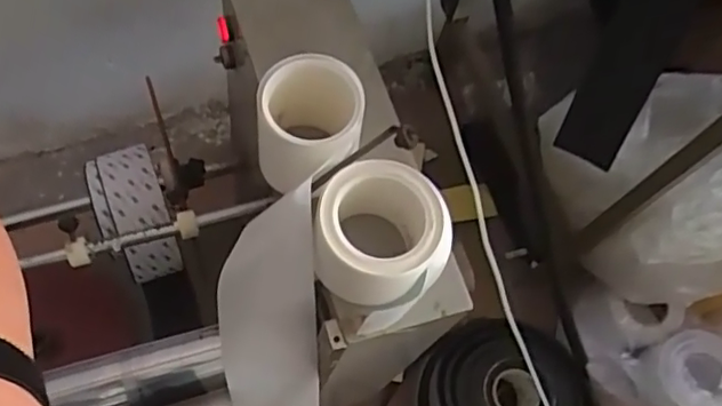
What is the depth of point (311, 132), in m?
0.563
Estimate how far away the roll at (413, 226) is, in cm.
59.6
